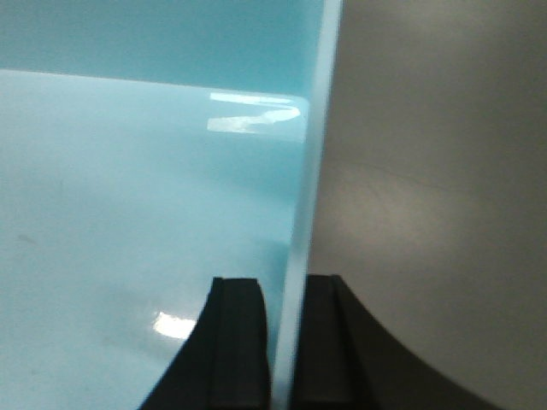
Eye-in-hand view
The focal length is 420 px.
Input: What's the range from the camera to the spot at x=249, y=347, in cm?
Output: Around 8 centimetres.
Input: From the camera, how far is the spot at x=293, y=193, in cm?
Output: Around 21 centimetres.
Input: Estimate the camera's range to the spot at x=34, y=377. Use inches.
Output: Around 8 inches.
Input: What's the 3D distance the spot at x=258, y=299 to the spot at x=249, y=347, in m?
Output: Around 0.02 metres.
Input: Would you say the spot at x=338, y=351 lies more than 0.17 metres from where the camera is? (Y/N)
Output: N.
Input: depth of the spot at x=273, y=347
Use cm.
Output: Around 10 centimetres.
